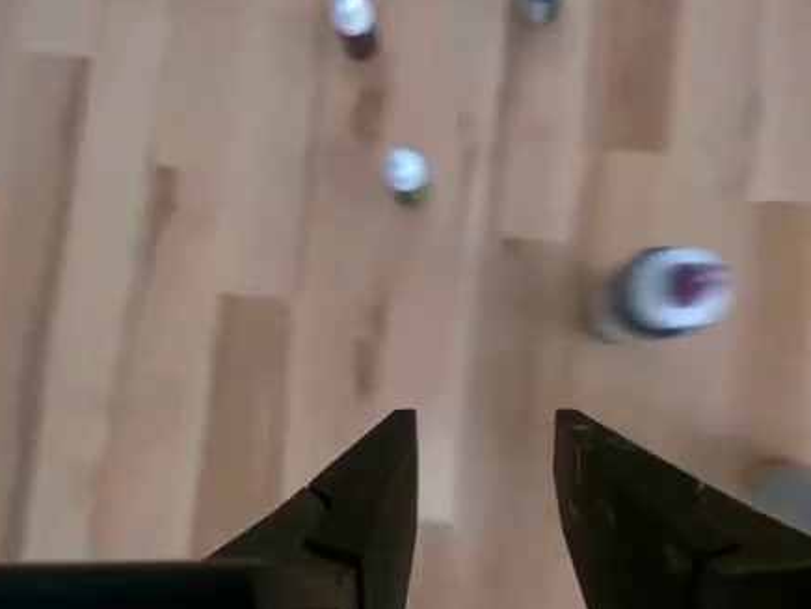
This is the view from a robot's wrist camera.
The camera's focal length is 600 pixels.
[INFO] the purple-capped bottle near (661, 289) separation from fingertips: 0.118 meters
